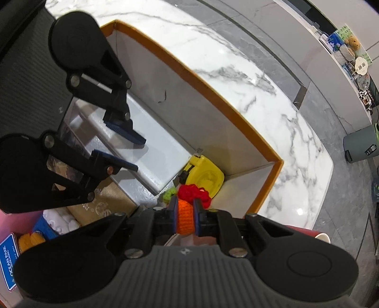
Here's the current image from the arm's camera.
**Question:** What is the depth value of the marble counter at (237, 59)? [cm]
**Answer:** Close to 30.4 centimetres.

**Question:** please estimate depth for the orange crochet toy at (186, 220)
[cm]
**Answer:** Approximately 11.9 centimetres.

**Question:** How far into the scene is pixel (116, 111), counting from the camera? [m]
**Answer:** Looks like 0.131 metres.

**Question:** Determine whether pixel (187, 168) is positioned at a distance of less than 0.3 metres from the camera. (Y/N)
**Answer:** Y

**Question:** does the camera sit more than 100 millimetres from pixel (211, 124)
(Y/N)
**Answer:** Y

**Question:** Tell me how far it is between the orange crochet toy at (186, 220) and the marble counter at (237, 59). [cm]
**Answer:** Roughly 32.2 centimetres.

